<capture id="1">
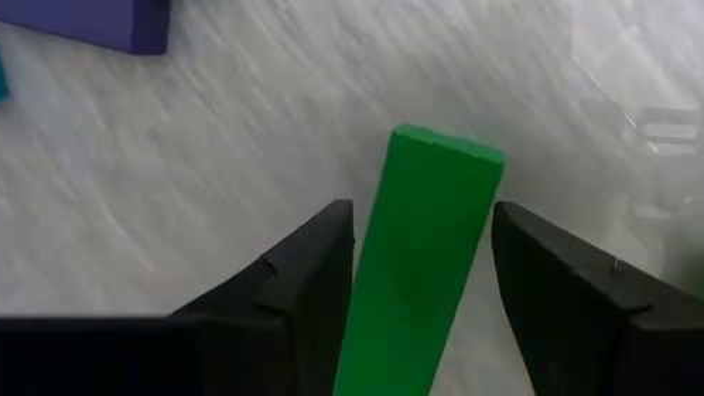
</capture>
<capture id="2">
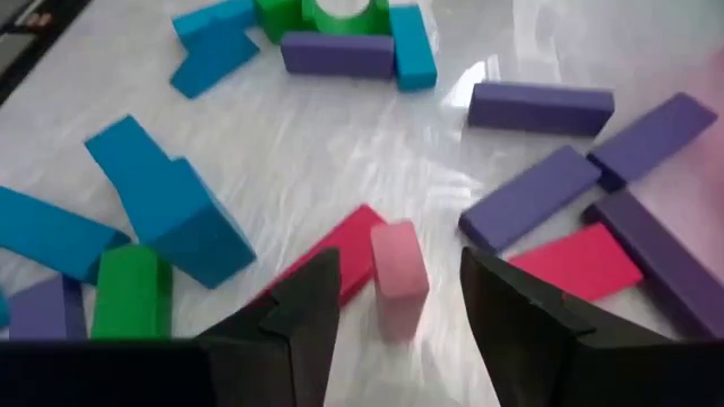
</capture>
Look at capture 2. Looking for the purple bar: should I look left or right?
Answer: right
